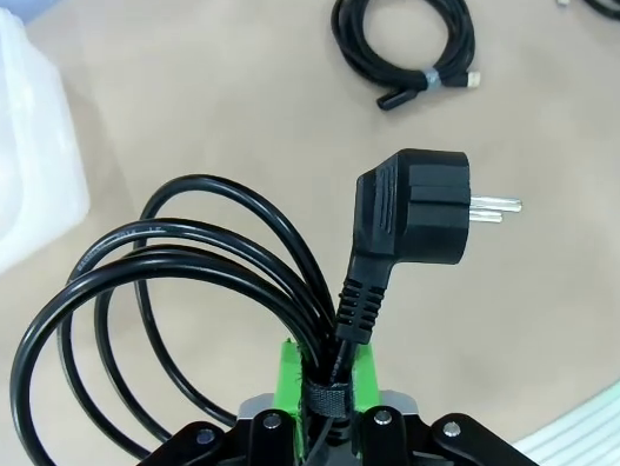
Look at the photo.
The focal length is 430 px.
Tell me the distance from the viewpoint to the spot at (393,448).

~9.0 cm

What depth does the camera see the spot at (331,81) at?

~34.7 cm

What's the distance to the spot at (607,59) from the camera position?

~33.6 cm

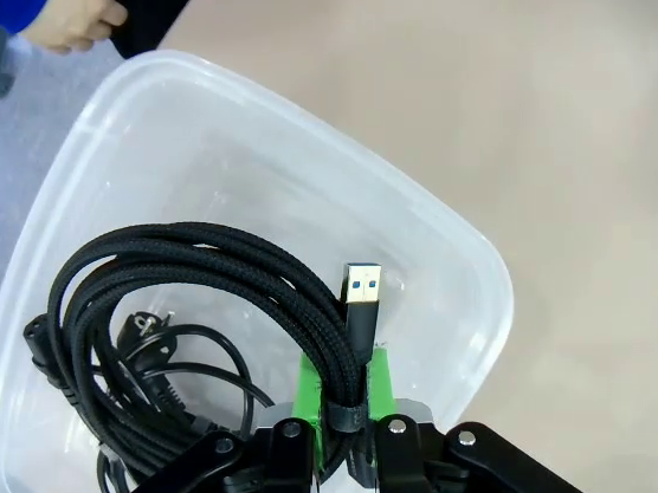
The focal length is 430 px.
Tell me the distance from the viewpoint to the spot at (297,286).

~12.5 cm

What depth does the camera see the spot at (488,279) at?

~16.7 cm

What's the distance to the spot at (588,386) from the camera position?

~28.1 cm

